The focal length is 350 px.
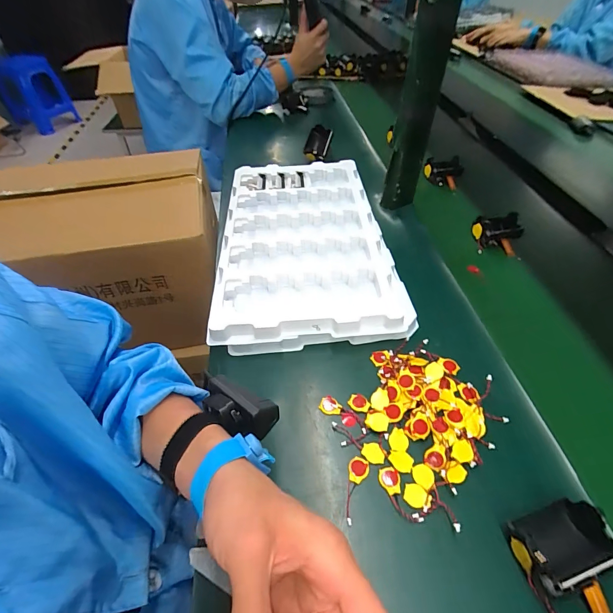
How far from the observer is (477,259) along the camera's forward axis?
0.584m

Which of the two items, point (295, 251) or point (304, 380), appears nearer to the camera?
point (304, 380)

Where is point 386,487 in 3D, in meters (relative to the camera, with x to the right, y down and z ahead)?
(0.077, 0.173, 0.335)

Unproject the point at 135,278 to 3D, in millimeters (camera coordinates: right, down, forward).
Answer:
(-280, -46, 574)

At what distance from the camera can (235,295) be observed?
49.4 cm

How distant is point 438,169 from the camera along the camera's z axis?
712 millimetres

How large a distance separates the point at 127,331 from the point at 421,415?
0.335m

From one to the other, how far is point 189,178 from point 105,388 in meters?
0.440

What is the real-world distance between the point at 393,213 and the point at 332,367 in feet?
1.130

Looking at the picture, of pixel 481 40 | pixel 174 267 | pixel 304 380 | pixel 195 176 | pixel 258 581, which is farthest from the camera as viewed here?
pixel 481 40

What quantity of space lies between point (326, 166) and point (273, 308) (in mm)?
344

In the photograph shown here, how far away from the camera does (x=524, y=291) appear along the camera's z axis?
1.948 feet

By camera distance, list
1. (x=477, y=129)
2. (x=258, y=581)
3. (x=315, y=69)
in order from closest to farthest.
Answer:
(x=258, y=581)
(x=477, y=129)
(x=315, y=69)

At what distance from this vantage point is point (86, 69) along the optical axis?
5.406 feet

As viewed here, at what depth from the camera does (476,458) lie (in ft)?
1.136

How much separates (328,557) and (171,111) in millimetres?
1316

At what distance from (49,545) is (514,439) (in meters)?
0.400

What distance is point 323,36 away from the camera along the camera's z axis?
86.6cm

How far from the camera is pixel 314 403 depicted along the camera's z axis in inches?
15.85

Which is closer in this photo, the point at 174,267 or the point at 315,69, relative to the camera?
the point at 174,267

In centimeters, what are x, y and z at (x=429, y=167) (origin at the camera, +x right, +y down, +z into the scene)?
(25.6, -28.9, 72.5)

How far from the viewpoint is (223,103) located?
99.3 cm

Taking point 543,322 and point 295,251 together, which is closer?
point 295,251
